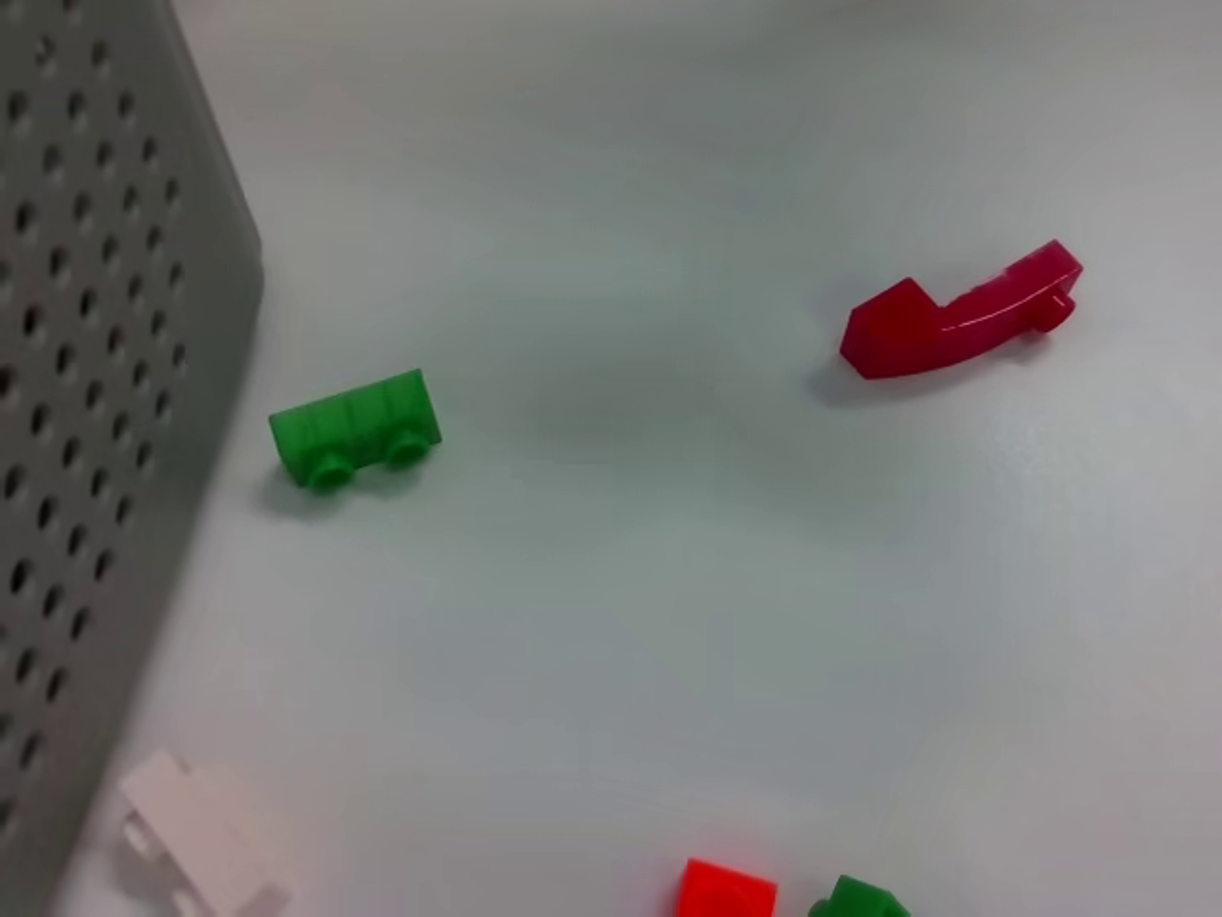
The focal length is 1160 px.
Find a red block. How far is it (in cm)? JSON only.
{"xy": [715, 889], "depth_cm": 19.5}
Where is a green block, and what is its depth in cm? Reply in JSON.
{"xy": [384, 421], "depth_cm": 23.1}
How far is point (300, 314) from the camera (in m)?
0.26
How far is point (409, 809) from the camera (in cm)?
21.1
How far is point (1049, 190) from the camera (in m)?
0.27
